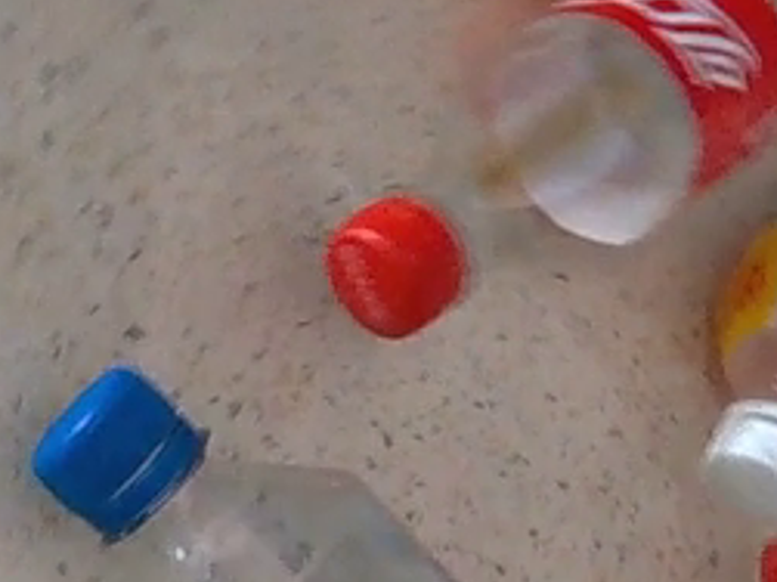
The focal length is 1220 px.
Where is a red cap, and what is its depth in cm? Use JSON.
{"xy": [397, 264], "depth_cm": 26.5}
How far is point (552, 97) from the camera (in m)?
0.302
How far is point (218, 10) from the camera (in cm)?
30.0
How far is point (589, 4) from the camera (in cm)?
29.2
